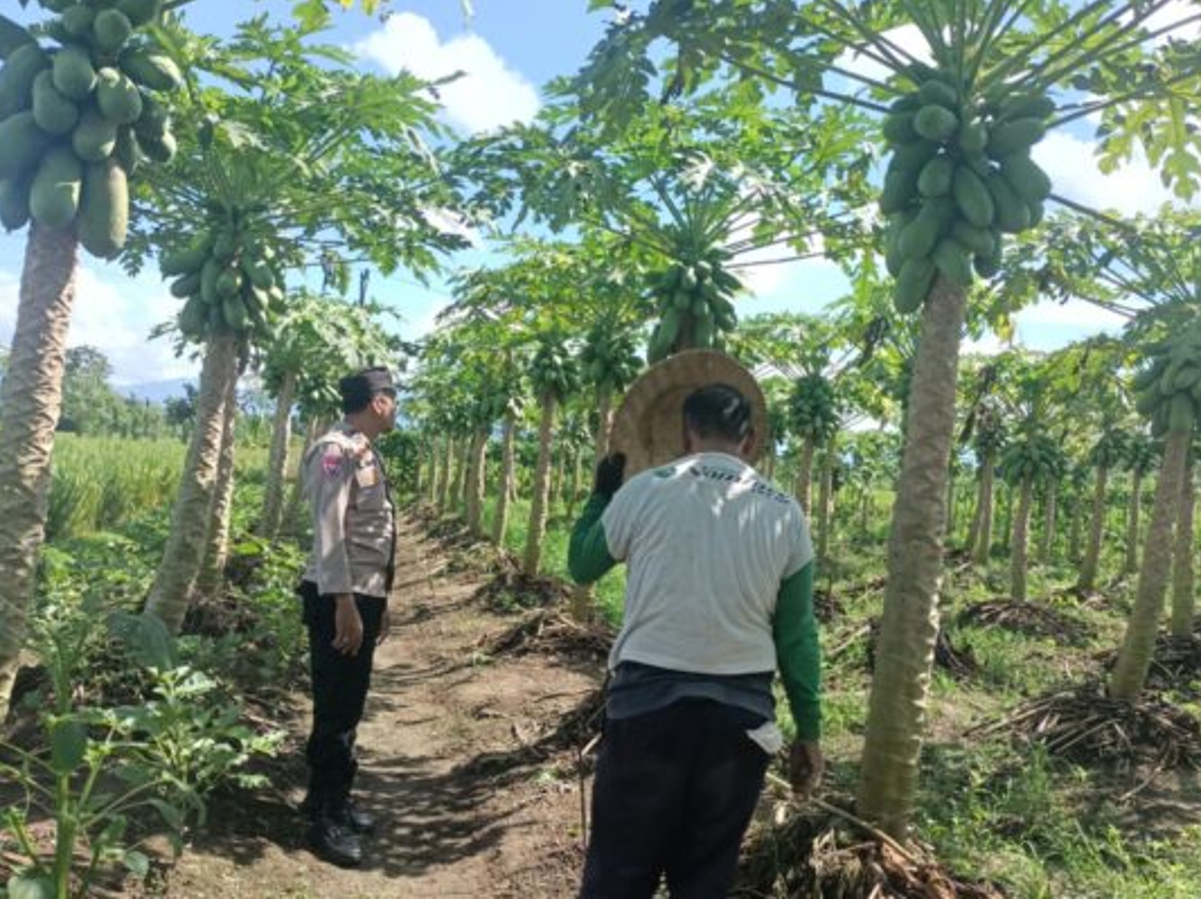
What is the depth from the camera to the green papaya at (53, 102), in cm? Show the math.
Edge pixels: (33, 81), (72, 130)
True size across the line of sight ≈ 20.1 cm
Size in the image = √((72 − 33)² + (130 − 81)²) = 63 px
Focal length ≈ 950 px
Depth = focal length × true size ÷ size in the image = 950 × 20.1 ÷ 63 = 303.1 cm
